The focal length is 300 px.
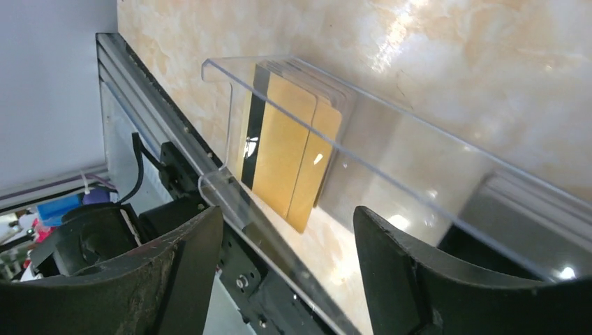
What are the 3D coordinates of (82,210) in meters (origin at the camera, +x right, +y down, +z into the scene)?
(-0.186, 0.036, 0.261)

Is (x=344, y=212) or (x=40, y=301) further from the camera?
(x=344, y=212)

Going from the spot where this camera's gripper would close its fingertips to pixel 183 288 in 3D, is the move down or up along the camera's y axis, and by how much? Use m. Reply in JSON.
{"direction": "down", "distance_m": 0.017}

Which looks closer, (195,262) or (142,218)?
(195,262)

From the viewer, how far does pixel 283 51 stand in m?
0.200

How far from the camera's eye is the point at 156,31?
1.013 feet

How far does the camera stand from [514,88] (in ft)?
0.396

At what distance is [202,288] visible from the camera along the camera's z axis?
116 millimetres

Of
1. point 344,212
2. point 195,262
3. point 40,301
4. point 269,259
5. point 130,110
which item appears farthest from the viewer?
point 130,110

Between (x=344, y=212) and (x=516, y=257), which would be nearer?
(x=516, y=257)

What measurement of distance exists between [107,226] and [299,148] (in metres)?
0.191

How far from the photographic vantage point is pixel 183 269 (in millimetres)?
96

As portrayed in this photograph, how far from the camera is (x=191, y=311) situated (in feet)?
0.339

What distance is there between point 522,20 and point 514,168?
5.9 centimetres

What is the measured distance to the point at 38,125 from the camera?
47.0 centimetres

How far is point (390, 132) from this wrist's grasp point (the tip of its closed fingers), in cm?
7.0

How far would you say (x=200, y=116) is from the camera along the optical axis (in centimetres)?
29.9

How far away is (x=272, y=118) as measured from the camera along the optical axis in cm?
17.8

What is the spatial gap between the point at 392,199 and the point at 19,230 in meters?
2.908

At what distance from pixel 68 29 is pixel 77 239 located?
32.3 cm

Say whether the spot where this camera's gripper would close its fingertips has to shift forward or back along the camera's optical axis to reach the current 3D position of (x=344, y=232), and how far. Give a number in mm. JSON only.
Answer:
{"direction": "forward", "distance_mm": 63}

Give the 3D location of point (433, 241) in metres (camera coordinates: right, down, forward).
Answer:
(0.076, 0.040, 0.166)

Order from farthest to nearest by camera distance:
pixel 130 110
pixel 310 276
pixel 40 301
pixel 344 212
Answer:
1. pixel 130 110
2. pixel 310 276
3. pixel 344 212
4. pixel 40 301

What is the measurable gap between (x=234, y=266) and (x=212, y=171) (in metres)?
0.107

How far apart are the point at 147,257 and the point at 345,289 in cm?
18.0

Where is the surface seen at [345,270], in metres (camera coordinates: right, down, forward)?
(0.036, 0.075, 0.224)

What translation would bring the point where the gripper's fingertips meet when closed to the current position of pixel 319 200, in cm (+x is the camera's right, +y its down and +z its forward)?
(2.1, 0.2, 7.0)
